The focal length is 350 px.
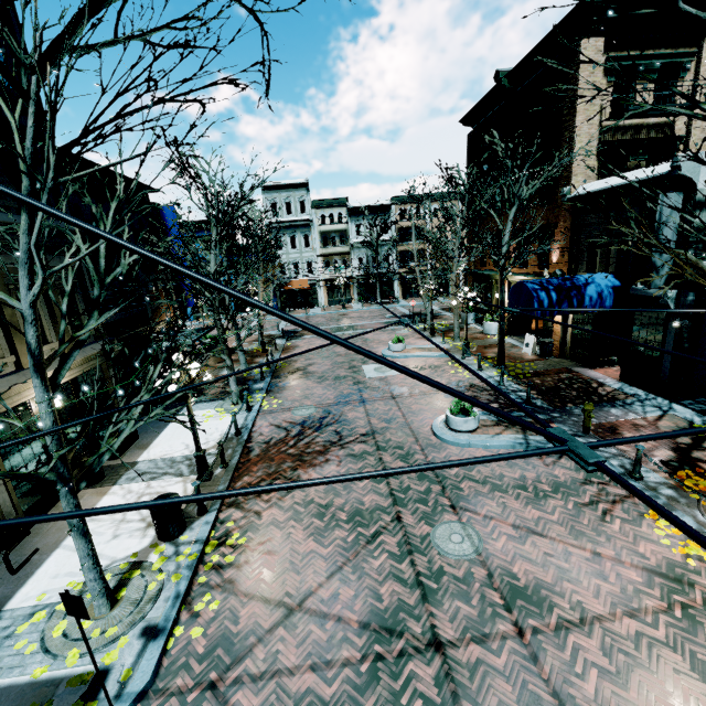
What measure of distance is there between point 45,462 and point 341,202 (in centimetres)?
3776

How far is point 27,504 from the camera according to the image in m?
8.72

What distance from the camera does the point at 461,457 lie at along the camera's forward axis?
33.6ft

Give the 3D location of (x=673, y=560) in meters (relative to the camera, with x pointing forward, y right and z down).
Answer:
(6.47, 5.87, 3.81)

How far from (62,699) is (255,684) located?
274cm

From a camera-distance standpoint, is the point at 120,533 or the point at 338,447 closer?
the point at 120,533

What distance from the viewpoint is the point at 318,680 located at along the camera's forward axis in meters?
5.14

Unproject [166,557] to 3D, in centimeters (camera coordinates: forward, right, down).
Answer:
(735, -389, 426)

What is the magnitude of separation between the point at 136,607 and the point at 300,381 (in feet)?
39.6

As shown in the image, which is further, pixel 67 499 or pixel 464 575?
pixel 464 575

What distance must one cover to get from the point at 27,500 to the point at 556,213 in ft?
71.3

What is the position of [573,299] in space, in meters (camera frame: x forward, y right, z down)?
(12.84, 8.01, -1.95)

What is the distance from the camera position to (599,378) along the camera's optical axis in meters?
14.5

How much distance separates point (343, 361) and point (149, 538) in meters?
13.8

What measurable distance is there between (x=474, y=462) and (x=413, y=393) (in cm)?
1400

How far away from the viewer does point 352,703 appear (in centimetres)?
484

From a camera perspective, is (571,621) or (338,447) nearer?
(571,621)

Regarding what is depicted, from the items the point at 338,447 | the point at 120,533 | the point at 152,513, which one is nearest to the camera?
the point at 152,513

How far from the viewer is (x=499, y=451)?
33.9 feet

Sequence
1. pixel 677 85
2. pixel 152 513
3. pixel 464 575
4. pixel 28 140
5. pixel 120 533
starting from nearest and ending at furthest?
pixel 28 140 < pixel 464 575 < pixel 152 513 < pixel 120 533 < pixel 677 85

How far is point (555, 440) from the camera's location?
1.38 metres

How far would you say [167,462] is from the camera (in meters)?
11.1

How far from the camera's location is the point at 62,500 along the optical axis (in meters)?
5.65
